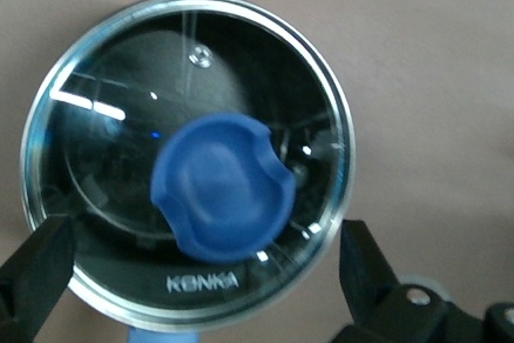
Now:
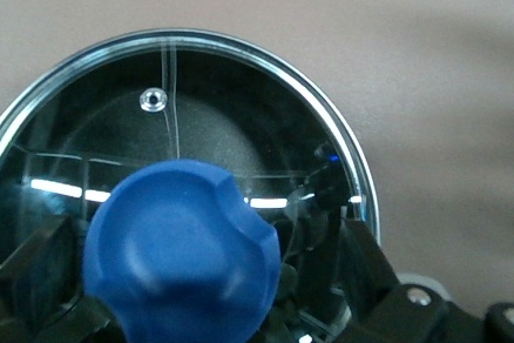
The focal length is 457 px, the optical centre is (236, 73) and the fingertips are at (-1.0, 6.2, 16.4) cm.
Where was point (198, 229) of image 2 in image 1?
[236, 167]
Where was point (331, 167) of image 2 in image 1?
[318, 126]
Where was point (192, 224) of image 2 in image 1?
[232, 163]
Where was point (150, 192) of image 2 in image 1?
[206, 134]
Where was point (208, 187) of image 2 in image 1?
[248, 136]
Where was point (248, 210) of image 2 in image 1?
[274, 158]
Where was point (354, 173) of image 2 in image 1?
[340, 135]
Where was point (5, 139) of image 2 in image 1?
[68, 68]
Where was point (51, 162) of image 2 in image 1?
[94, 86]
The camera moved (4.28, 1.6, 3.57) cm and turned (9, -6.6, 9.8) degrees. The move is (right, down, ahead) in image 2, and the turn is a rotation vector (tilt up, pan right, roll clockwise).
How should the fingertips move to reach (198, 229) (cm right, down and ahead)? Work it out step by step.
Match in image 1: (236, 167)
Lens distortion: small
Corrected for the turn = (236, 167) rotated by (-9, 6.6, -9.8) degrees = (313, 240)
Shift in x = 313 - 198 = 115 px
Pixels from centre = 313 - 236 = 77 px
Depth = (focal length * move right - pixels from centre * move ahead) / shift = (457 * 4.28 - 77 * 3.57) / 115 = (1955.96 - 274.89) / 115 = 1681.07 / 115 = 14.6 cm
Right of the camera = (x - centre x) * depth / focal length = (198 - 236) * 14.6 / 457 = -1.2 cm
Down from the camera = (y - centre y) * depth / focal length = (229 - 73) * 14.6 / 457 = 5.0 cm
From the fingertips = (right, down, depth) - fingertips = (-1.2, 5.0, 14.6) - (-1.0, 6.2, 16.4) = (-0.2, -1.2, -1.8) cm
Between the fingers? maybe
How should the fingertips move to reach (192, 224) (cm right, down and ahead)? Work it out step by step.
Match in image 1: (232, 163)
Lens distortion: small
Corrected for the turn = (232, 163) rotated by (-9, 6.6, -9.8) degrees = (308, 236)
Shift in x = 308 - 192 = 116 px
Pixels from centre = 308 - 236 = 72 px
Depth = (focal length * move right - pixels from centre * move ahead) / shift = (457 * 4.28 - 72 * 3.57) / 116 = (1955.96 - 257.04) / 116 = 1698.92 / 116 = 14.6 cm
Right of the camera = (x - centre x) * depth / focal length = (192 - 236) * 14.6 / 457 = -1.4 cm
Down from the camera = (y - centre y) * depth / focal length = (224 - 73) * 14.6 / 457 = 4.8 cm
From the fingertips = (right, down, depth) - fingertips = (-1.4, 4.8, 14.6) - (-1.0, 6.2, 16.4) = (-0.4, -1.4, -1.8) cm
Between the fingers? maybe
